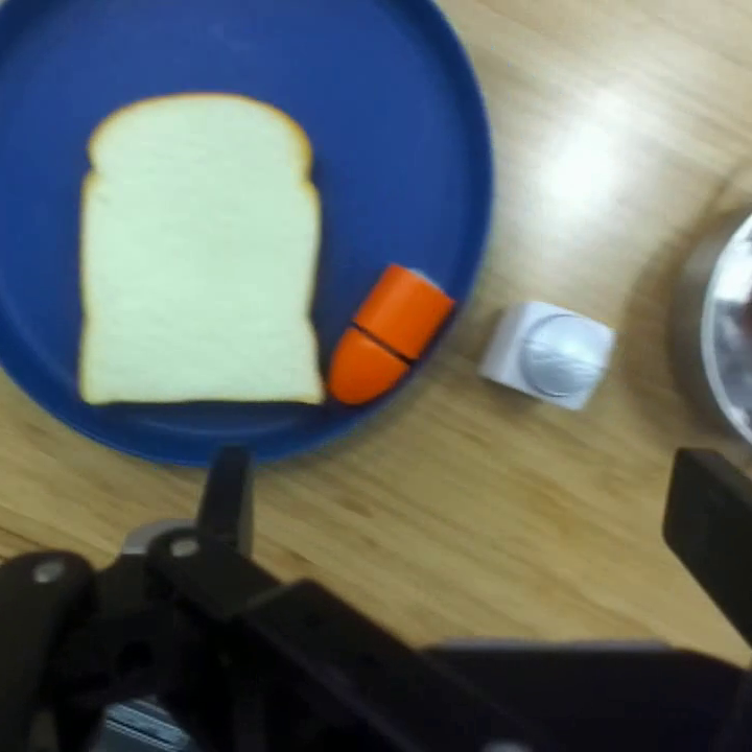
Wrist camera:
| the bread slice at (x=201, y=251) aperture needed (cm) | 10.4 |
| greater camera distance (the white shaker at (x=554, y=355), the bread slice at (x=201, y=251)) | bread slice |
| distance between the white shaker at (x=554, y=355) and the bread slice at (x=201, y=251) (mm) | 155 |
